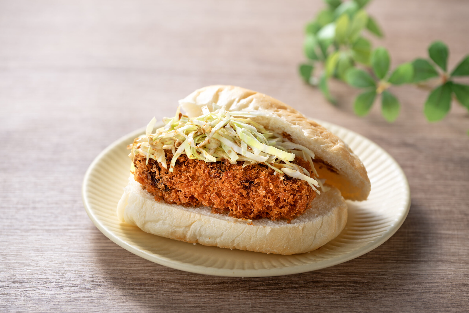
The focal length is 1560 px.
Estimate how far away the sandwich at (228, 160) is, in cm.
95.2
